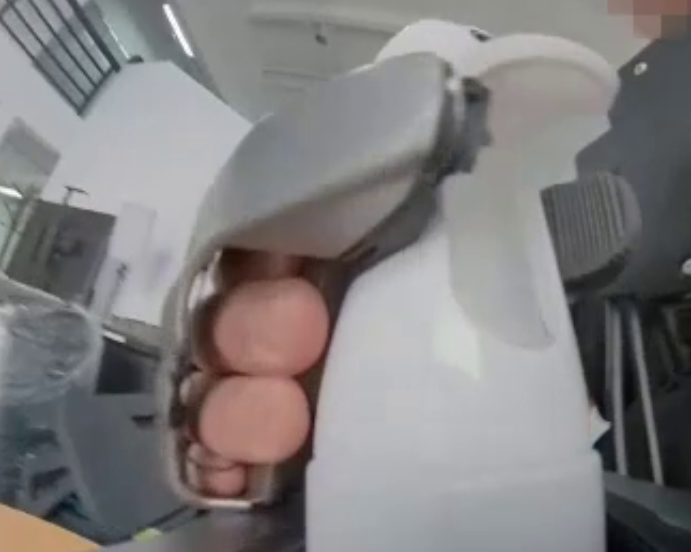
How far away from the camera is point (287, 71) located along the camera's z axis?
824.7cm

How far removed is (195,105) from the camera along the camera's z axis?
426.9cm

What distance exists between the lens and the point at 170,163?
13.205 ft

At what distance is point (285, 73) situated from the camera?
8301 mm

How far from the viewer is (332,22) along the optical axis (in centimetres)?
633.5

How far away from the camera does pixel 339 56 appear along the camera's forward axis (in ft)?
24.05

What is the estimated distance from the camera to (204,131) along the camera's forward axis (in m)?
4.09

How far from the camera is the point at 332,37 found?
6.89m
